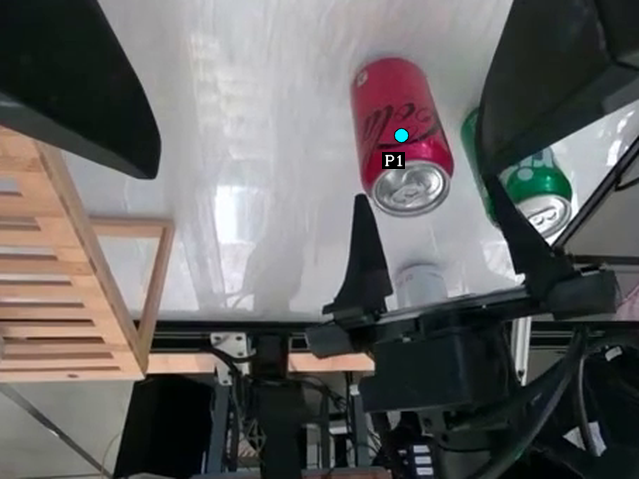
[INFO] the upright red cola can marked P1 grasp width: 5.9 centimetres
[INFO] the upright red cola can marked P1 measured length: 12.2 centimetres
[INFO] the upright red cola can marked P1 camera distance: 29.2 centimetres
